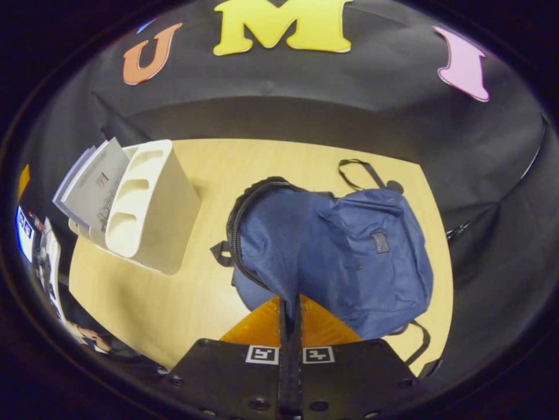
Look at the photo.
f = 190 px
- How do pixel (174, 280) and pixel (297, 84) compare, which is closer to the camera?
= pixel (174, 280)
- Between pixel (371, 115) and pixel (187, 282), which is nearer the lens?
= pixel (187, 282)
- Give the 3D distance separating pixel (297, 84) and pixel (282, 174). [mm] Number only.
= 296
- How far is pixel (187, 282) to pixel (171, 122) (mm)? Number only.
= 644
